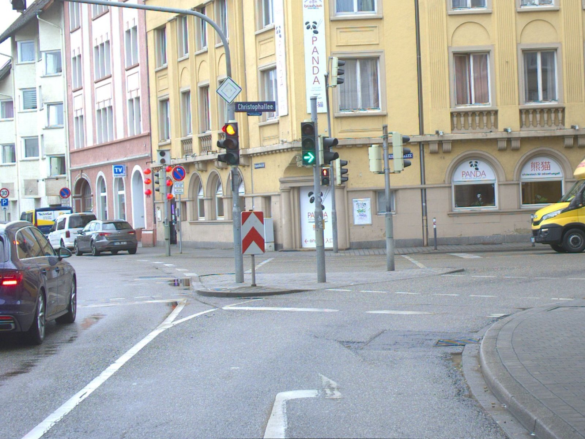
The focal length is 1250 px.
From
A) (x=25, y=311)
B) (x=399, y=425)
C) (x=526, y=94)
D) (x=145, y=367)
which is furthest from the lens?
(x=526, y=94)

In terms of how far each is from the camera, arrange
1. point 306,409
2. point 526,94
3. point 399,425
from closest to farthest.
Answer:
point 399,425, point 306,409, point 526,94

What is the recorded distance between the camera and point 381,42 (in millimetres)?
42747

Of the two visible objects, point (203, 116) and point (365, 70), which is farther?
point (203, 116)

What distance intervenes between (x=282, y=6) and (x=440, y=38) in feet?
20.0

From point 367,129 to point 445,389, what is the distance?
107 feet

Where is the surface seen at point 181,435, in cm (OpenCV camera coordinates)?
(-75, 145, 847)

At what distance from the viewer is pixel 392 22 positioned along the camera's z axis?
42701mm

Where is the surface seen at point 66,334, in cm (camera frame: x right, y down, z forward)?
(-272, 137, 1511)

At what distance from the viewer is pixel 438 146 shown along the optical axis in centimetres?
4278

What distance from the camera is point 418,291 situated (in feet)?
70.6

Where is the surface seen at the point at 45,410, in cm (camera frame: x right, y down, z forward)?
(-184, 141, 936)

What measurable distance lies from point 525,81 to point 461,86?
220 cm

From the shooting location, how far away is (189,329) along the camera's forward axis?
15.7 m

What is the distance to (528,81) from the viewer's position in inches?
1667

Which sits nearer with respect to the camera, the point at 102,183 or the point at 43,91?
the point at 102,183

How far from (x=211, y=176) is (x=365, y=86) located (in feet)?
38.1

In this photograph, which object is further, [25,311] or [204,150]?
[204,150]

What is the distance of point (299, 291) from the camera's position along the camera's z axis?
21.5 m

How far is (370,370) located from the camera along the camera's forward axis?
37.9 feet

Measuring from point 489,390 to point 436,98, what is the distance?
108 ft

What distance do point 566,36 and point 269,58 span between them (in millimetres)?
10709

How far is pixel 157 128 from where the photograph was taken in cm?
5854
